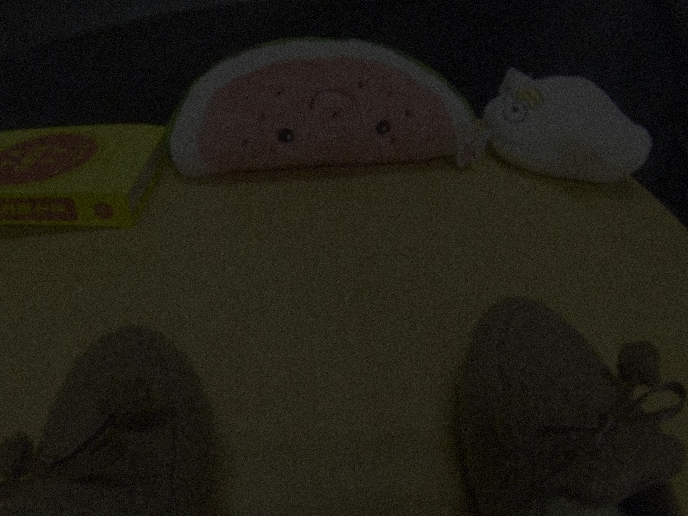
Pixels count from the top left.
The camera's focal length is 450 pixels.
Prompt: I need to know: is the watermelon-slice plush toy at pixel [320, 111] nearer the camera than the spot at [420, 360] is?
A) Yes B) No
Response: B

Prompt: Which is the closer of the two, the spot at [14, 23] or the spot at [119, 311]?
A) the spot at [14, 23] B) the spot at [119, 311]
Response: B

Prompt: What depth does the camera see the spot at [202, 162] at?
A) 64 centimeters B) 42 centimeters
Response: B

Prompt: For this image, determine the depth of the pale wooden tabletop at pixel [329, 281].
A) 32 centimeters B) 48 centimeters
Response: A

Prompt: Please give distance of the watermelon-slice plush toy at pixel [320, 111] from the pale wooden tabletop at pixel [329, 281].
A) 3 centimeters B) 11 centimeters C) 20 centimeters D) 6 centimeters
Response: C

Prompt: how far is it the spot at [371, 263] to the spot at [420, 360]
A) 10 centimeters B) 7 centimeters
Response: A

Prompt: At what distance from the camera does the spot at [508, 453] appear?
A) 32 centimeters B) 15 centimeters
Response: B

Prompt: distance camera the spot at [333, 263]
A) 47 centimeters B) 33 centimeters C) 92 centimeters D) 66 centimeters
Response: B

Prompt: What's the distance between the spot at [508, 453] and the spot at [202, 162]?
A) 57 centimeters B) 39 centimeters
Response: B

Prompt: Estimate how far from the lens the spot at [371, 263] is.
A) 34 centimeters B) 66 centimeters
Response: A

